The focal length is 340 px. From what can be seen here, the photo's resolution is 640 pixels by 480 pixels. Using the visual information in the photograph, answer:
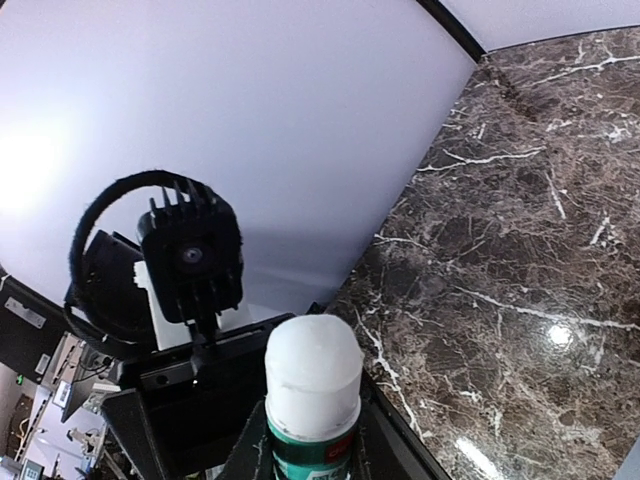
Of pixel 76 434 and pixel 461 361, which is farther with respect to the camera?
pixel 76 434

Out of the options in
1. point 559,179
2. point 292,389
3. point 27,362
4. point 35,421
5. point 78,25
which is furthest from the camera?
point 35,421

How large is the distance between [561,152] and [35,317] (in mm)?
1086

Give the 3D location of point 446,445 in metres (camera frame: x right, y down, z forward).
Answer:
(0.154, 0.232, 0.320)

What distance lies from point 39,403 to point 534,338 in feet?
14.40

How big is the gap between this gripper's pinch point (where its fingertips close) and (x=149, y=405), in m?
0.08

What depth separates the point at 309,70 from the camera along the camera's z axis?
609mm

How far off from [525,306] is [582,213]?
0.432 feet

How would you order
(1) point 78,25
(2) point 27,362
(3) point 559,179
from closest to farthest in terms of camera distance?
(3) point 559,179, (1) point 78,25, (2) point 27,362

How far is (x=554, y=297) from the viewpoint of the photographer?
12.05 inches

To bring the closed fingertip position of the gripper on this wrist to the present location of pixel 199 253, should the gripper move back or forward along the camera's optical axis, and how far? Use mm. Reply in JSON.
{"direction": "forward", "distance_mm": 33}

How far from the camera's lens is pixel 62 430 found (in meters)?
2.65

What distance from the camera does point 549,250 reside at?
33.7cm

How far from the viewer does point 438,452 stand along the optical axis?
0.32 meters

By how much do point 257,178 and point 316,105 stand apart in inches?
7.18

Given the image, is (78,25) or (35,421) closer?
(78,25)

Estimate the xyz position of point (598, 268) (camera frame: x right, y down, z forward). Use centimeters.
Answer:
(30.3, 2.9, 27.2)

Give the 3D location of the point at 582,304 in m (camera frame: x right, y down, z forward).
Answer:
(0.280, 0.066, 0.273)

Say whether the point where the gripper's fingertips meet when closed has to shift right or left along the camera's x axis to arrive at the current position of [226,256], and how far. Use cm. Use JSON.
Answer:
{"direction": "left", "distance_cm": 3.4}

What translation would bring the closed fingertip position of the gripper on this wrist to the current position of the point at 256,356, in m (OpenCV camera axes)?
(-0.026, 0.002, 0.060)

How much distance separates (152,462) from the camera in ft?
0.33

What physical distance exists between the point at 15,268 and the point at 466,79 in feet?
3.60

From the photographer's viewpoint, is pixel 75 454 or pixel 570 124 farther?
pixel 75 454

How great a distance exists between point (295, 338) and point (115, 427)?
0.10 m

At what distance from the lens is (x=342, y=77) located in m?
0.63

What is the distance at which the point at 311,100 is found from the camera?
0.62 meters

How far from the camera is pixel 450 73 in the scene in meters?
0.70
